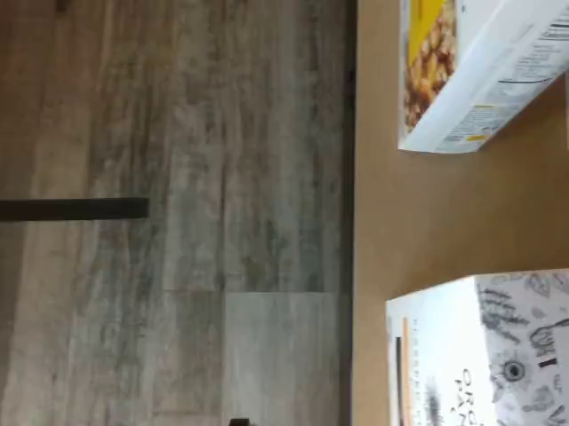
the point at column 461, row 250 depth estimate: 39 cm.
the point at column 156, row 406 z distance from camera: 43 cm.
the point at column 228, row 267 camera range: 45 cm.
line length the point at column 228, row 267 to the point at column 508, row 354: 29 cm.
farther item, the point at column 508, row 354 vs the point at column 201, row 232: The point at column 201, row 232.
the point at column 65, row 282 observed depth: 45 cm.
point-to-point distance the point at column 156, row 406–the point at column 65, row 282: 13 cm.
estimated depth of the point at column 139, row 398: 43 cm.
